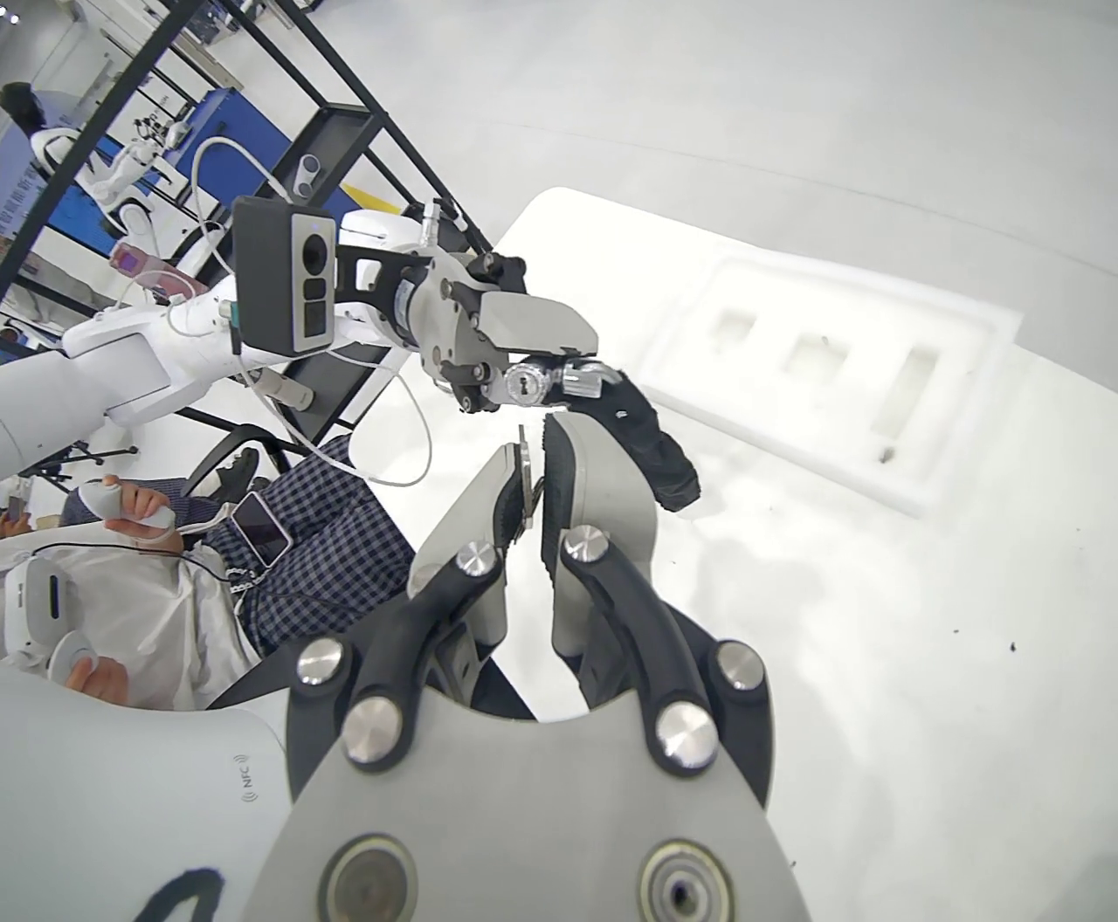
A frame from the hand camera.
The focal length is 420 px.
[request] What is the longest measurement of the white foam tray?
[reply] 313 mm
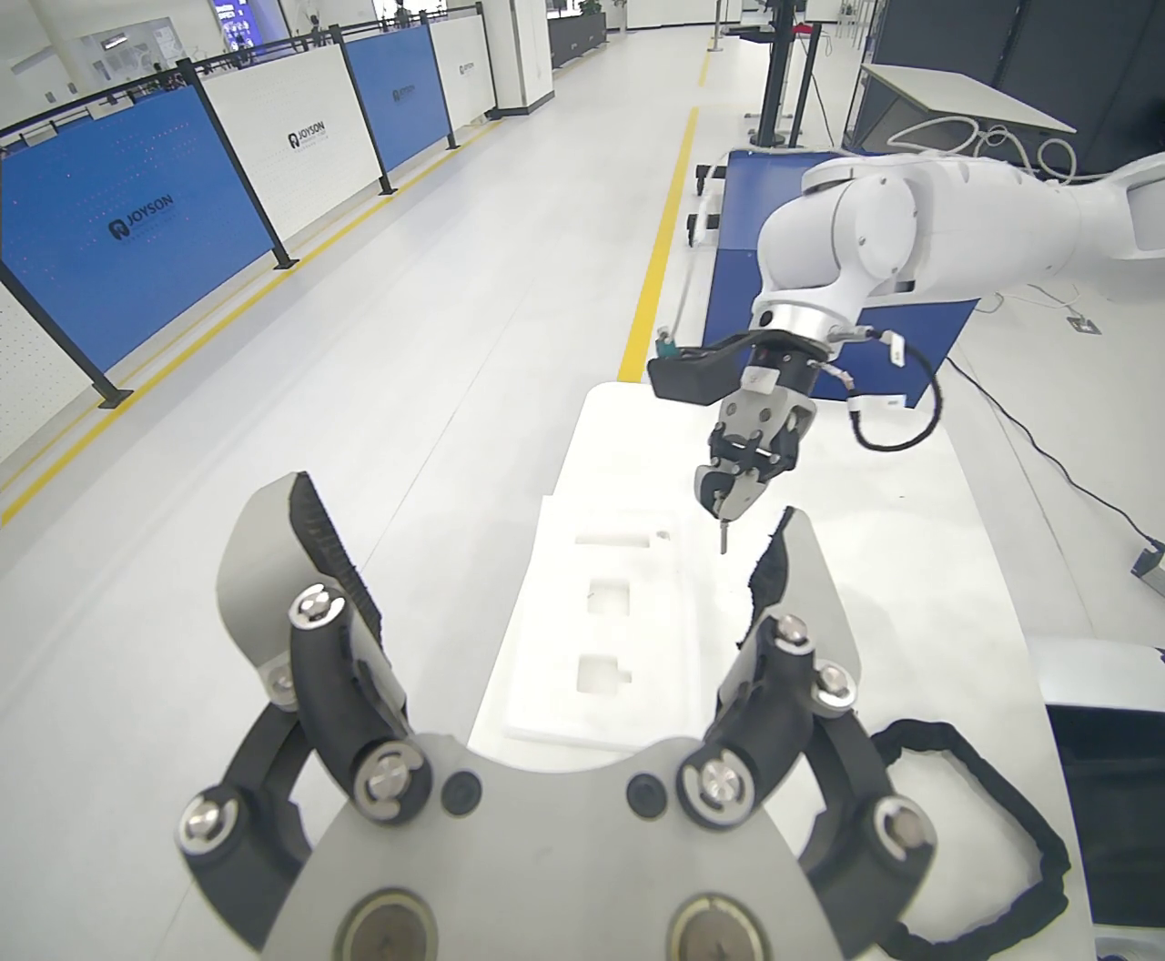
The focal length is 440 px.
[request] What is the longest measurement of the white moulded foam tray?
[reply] 289 mm
